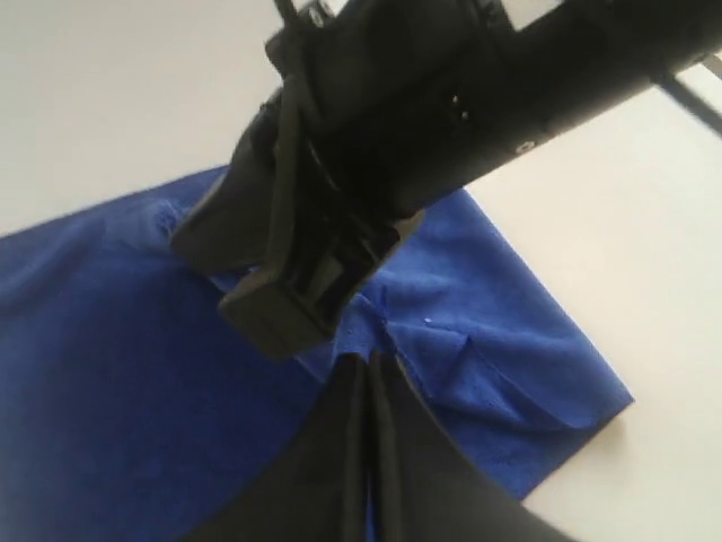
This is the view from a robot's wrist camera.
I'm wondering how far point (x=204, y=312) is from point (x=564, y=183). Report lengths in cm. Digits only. 32.5
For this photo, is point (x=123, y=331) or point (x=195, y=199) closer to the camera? point (x=123, y=331)
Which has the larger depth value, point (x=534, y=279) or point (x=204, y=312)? point (x=534, y=279)
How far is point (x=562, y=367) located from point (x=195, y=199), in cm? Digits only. 27.5
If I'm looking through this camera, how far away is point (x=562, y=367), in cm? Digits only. 37.0
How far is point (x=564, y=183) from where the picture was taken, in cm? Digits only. 48.9
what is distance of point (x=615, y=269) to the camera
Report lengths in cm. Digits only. 43.9
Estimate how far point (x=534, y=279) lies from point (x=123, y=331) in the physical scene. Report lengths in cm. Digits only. 28.0
